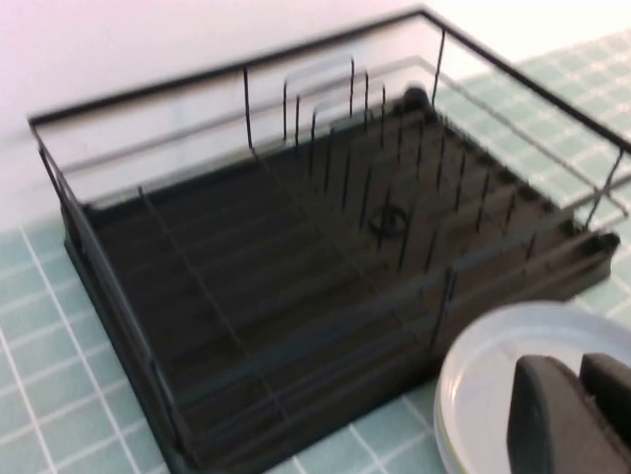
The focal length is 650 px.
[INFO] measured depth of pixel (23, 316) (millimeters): 562
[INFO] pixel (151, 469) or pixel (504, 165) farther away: pixel (504, 165)
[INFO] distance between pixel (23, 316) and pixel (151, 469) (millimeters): 190
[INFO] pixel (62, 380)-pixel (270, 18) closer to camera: pixel (62, 380)
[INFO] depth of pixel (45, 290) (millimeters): 585
